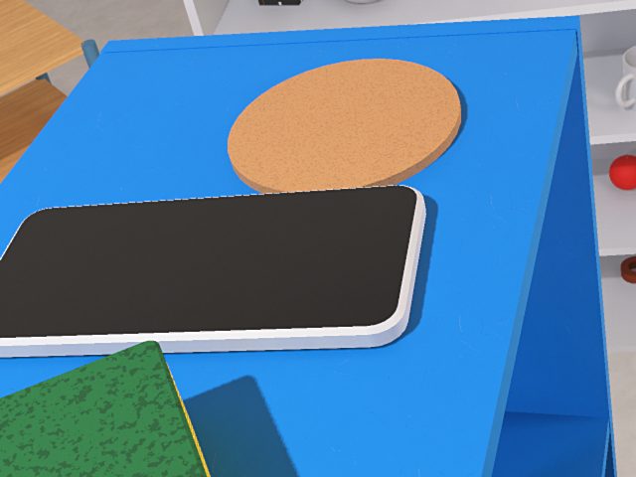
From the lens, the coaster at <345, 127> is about 42.8 centimetres away.
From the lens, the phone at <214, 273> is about 36.9 centimetres away.
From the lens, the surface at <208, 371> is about 34.6 centimetres away.
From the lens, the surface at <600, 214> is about 205.2 centimetres away.
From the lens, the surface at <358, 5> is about 184.7 centimetres away.
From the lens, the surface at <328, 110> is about 44.0 centimetres away.
